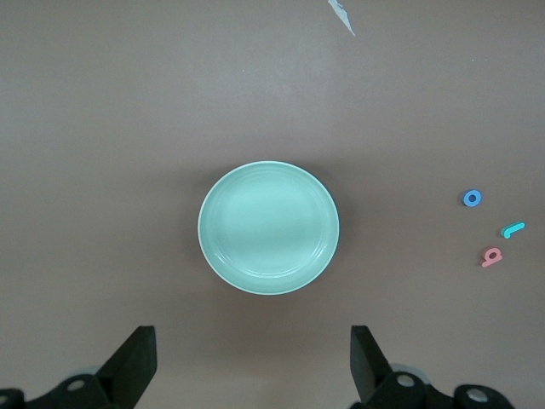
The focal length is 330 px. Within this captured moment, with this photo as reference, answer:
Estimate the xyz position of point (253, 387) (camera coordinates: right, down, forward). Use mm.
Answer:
(-37, 305, 560)

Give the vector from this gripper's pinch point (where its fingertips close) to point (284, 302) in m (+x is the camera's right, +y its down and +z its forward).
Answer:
(0.026, 0.087, 0.355)

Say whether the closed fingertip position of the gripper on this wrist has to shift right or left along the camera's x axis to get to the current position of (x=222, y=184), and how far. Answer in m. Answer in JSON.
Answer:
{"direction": "left", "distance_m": 0.061}

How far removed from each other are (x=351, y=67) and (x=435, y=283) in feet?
1.14

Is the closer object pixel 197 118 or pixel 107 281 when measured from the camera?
pixel 197 118

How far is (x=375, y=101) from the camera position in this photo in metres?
0.44

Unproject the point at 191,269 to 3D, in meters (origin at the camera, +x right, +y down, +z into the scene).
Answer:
(-0.128, 0.094, 0.502)

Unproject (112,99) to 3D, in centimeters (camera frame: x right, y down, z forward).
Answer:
(-21.7, -14.5, 43.7)

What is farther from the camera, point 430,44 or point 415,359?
point 415,359

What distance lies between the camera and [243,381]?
0.56 meters

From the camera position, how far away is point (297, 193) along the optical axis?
1.539ft

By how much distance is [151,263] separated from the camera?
49.9 cm

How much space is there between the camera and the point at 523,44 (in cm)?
42.8

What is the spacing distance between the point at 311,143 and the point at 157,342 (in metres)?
0.40

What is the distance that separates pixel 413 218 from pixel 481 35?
10.05 inches

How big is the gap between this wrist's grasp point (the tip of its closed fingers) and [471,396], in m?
0.10

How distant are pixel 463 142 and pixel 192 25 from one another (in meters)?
0.40

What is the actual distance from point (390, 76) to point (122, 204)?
1.351ft

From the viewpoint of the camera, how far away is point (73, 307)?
1.689 feet

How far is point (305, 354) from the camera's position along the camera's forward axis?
0.54m

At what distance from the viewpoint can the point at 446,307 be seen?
526 millimetres

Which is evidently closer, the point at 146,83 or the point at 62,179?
the point at 146,83

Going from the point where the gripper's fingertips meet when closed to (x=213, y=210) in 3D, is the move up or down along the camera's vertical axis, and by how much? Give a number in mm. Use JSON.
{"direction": "up", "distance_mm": 58}

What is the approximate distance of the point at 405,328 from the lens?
0.54 m

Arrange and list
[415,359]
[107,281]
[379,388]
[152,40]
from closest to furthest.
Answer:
[379,388], [152,40], [107,281], [415,359]

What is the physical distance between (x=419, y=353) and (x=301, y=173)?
368mm

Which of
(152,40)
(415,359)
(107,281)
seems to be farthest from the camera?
(415,359)
